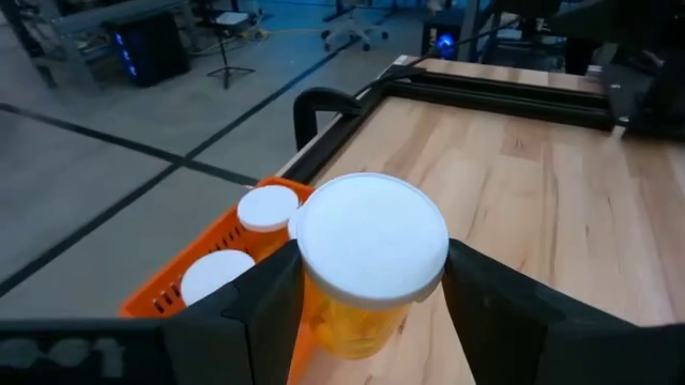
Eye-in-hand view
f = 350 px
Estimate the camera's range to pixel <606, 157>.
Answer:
It's about 397mm away.
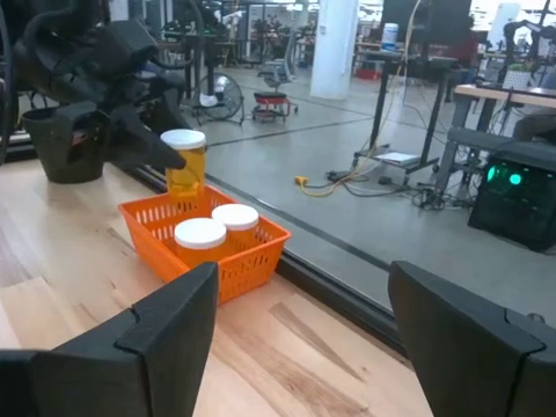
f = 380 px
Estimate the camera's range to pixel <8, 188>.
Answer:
It's about 535mm away.
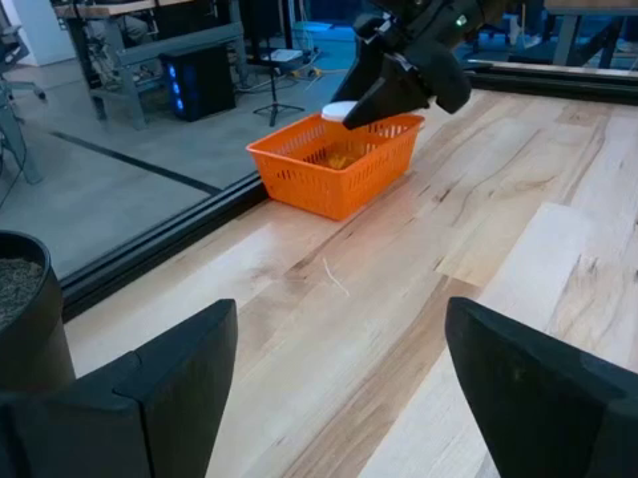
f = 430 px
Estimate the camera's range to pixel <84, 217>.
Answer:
It's about 2095mm away.
